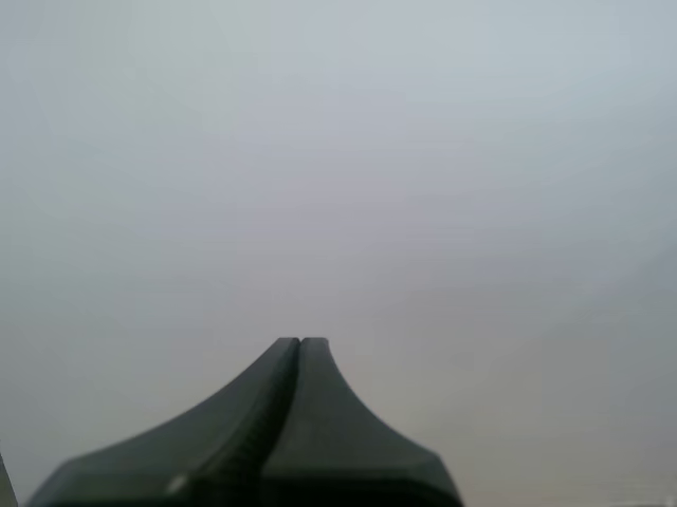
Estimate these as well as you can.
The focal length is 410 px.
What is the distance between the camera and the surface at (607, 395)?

Approximately 56.4 centimetres

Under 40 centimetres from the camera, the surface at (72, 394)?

No

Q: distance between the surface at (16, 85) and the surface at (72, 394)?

Approximately 38.9 centimetres

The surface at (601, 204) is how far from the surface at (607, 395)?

Approximately 26.9 centimetres

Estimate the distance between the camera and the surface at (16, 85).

Approximately 45.6 centimetres

